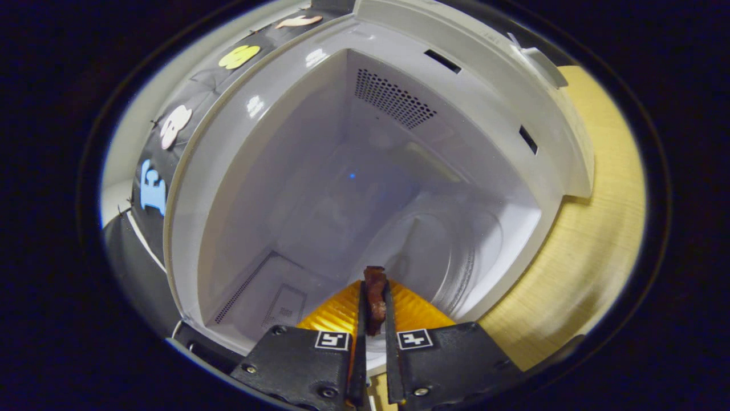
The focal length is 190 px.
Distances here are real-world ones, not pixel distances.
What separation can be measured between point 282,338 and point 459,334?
0.078m

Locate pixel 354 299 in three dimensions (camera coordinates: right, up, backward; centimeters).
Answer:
(-0.9, -6.5, -10.4)

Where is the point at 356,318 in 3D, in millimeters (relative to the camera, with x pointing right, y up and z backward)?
(-6, -65, -82)

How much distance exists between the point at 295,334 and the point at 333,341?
1.8 centimetres

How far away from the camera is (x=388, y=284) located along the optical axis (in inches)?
4.86

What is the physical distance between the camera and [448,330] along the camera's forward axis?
0.058 meters

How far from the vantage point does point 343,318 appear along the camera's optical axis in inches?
3.18

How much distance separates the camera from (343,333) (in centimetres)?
6.3

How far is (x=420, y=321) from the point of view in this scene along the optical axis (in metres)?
0.074

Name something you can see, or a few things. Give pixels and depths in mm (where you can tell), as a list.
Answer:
- reddish-brown food (374, 299): 104 mm
- glass turntable (451, 263)

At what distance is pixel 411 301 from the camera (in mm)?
98

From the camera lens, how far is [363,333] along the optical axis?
69 mm

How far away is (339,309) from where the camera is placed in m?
0.092
